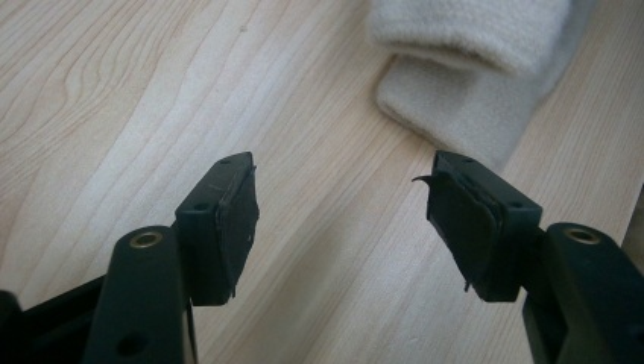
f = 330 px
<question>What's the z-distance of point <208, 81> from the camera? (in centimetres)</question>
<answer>17.1 cm</answer>
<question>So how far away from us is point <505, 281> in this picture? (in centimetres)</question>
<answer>7.8 cm</answer>
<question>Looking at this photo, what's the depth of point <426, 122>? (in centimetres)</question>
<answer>16.1 cm</answer>
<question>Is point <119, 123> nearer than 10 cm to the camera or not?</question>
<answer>nope</answer>
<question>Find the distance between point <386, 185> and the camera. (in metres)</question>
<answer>0.165 m</answer>
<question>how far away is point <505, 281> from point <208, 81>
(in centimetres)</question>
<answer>15.8 cm</answer>
